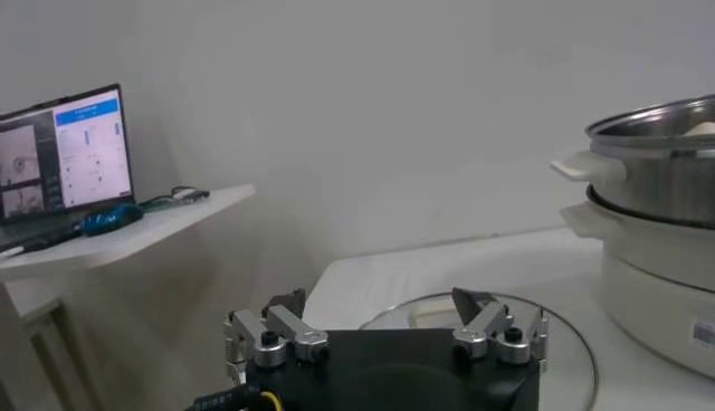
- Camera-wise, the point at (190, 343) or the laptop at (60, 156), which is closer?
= laptop at (60, 156)
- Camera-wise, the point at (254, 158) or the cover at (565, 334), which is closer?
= cover at (565, 334)
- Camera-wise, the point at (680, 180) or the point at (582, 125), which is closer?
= point at (680, 180)
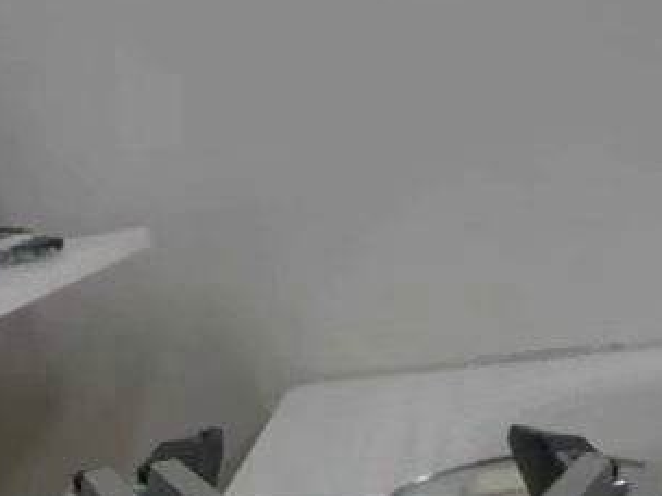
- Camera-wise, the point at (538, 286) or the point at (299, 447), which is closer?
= point at (299, 447)
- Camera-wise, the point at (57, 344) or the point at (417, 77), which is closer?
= point at (417, 77)
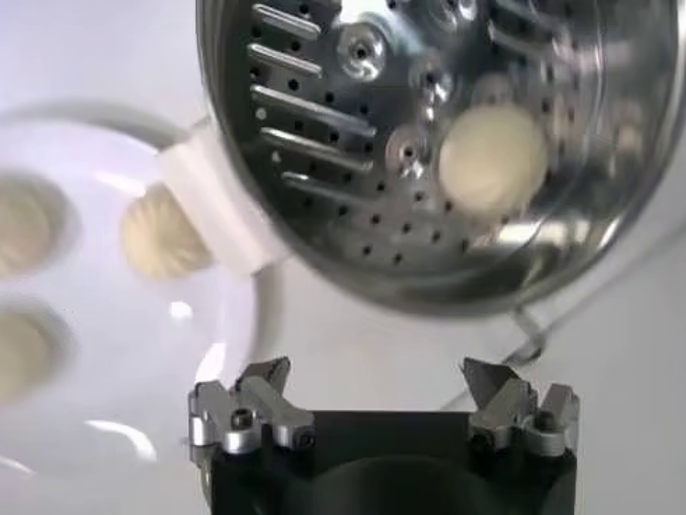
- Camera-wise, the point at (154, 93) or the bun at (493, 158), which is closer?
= bun at (493, 158)
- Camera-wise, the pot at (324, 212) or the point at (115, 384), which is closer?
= pot at (324, 212)
